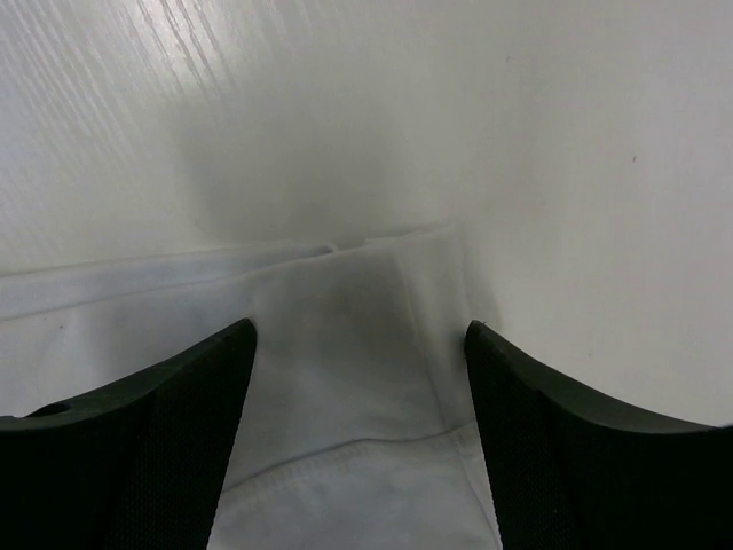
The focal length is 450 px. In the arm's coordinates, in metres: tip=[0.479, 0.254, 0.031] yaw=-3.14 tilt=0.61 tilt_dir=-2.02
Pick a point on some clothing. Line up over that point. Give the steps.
Clothing: at (345, 379)
Where the gripper would land: (356, 325)
Offset right in the image: about -0.004 m
Offset up in the image: about -0.020 m
Image right, in the arm's axes = (cos(yaw), sin(yaw)) = (cos(-3.14), sin(-3.14)) = (-1.000, -0.002)
Image up, in the arm's axes = (-sin(yaw), cos(yaw)) = (0.002, -1.000)
Move = offset right * image right + offset up * image up = -0.004 * (-1.000, -0.002) + (-0.020) * (0.002, -1.000) = (0.004, 0.020) m
Goal = tip + move = (0.479, 0.254) + (0.004, 0.020) = (0.483, 0.274) m
Distance to move = sqrt(0.004^2 + 0.020^2) = 0.02040 m
Lined up before the move (within 0.02 m)? 0.02040 >= 0.02, so no
